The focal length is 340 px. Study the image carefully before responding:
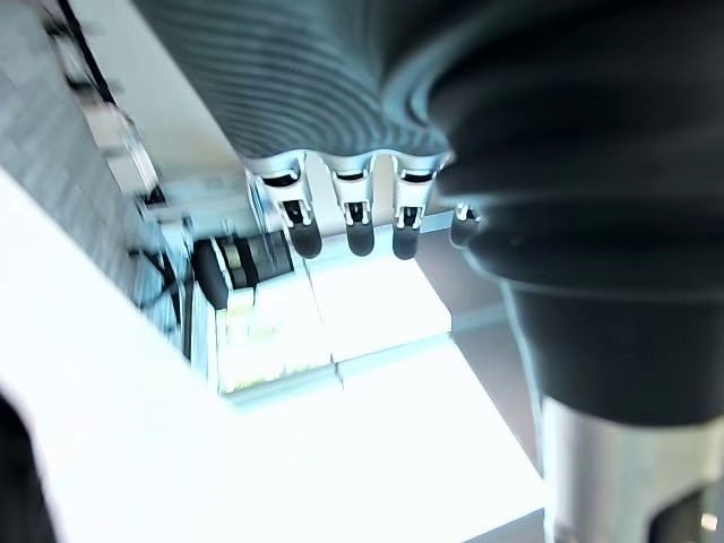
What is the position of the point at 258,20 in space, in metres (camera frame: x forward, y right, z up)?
(0.060, -0.020, 0.046)

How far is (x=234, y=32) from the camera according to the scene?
62 millimetres

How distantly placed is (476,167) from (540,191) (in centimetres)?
1.2

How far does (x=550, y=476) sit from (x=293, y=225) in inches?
5.08

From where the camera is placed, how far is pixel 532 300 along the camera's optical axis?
6.5 centimetres

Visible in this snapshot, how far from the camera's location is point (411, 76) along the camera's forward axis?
62 millimetres

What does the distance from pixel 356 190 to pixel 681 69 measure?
0.373ft

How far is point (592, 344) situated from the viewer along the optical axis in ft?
0.198

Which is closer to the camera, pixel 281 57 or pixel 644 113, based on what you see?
pixel 644 113

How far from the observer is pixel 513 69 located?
0.168 ft

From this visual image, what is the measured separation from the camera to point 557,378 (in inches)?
2.65

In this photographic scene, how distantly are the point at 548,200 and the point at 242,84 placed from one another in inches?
2.54

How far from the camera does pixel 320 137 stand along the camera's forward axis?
0.278ft

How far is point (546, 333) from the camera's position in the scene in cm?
6.5

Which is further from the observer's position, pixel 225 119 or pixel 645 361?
pixel 225 119

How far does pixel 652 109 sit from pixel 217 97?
7.9 centimetres

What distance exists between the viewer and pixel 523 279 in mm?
62

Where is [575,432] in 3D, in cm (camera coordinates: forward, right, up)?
(6.8, 4.0, -3.0)

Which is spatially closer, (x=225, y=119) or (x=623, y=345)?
(x=623, y=345)

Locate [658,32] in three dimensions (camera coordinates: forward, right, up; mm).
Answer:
(43, 36, 31)

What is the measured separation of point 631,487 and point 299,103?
0.102 metres
